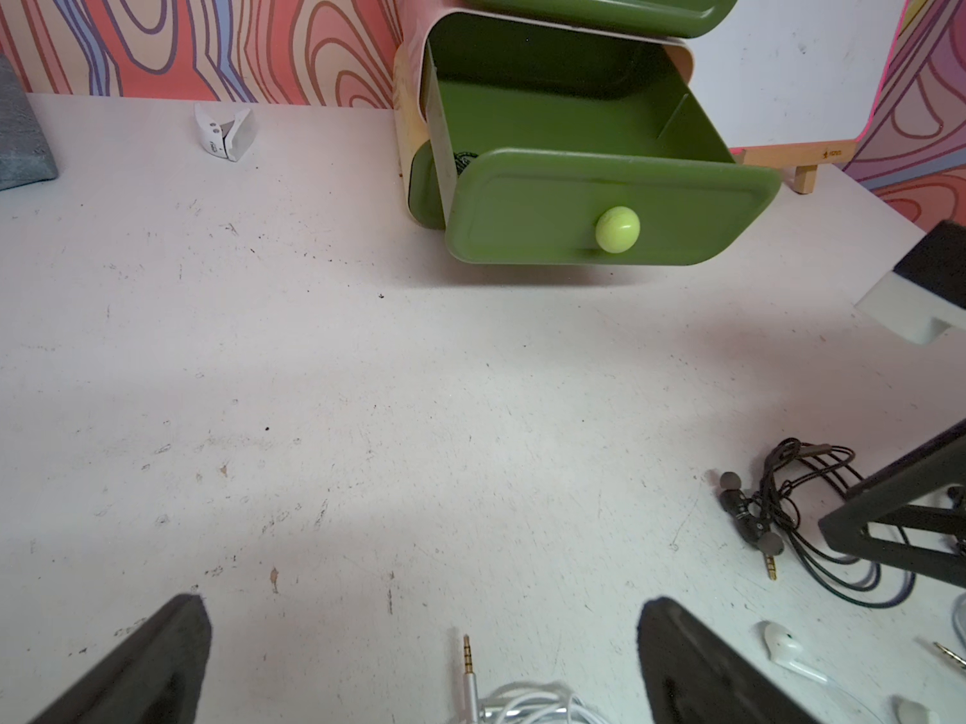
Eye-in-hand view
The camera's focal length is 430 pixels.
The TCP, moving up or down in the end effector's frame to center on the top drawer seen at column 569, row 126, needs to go 10 centimetres up.
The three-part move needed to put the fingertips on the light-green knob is 10 centimetres to the right, 5 centimetres up and 19 centimetres forward.
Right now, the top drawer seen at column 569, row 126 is 36 centimetres from the gripper tips.
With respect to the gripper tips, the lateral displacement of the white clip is 18 centimetres to the left.
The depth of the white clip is 38 centimetres.
